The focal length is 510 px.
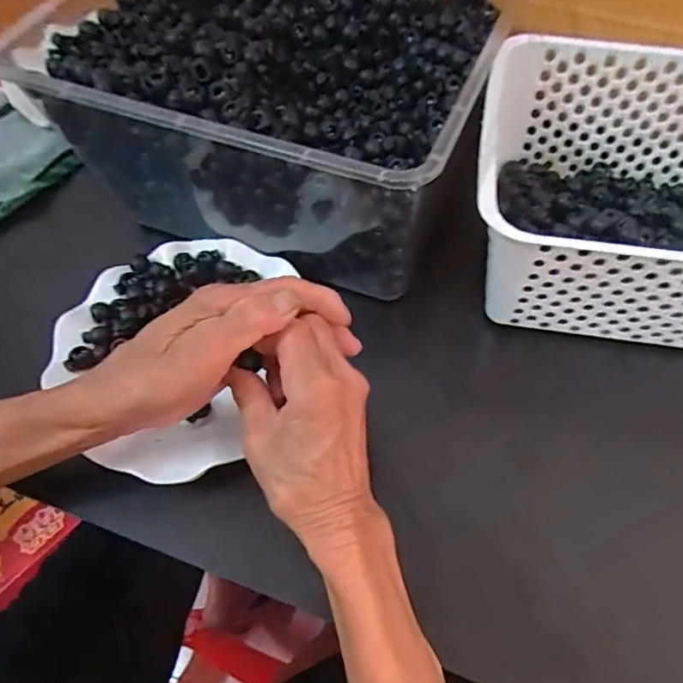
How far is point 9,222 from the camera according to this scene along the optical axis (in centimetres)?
50.2

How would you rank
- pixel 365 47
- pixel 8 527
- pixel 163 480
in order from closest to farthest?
pixel 163 480, pixel 365 47, pixel 8 527

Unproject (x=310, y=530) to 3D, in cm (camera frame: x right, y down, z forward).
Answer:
(-1.5, 9.9, 26.2)

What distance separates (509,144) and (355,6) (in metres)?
0.16

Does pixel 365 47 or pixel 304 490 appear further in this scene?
pixel 365 47

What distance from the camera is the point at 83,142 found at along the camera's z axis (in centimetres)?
39.6

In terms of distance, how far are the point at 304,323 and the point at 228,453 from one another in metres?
0.10

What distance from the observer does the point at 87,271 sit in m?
0.47

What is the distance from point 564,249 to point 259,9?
0.33 meters

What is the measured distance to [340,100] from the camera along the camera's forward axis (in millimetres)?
417

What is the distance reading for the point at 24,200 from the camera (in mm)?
507

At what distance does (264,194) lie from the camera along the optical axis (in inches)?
14.26

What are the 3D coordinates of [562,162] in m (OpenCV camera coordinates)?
(0.201, -0.160, 0.448)

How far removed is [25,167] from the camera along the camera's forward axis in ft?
1.66

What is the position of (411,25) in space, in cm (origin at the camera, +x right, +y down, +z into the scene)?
(5.6, -24.1, 40.2)

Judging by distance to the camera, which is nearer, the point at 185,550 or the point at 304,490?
the point at 304,490

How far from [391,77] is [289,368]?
265mm

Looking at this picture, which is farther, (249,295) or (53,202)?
(53,202)

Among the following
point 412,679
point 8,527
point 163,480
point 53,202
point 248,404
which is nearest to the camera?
point 412,679

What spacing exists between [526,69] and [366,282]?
202 mm

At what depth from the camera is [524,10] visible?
451 mm

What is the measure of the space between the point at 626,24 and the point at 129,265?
0.52m

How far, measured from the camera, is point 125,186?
0.43 metres
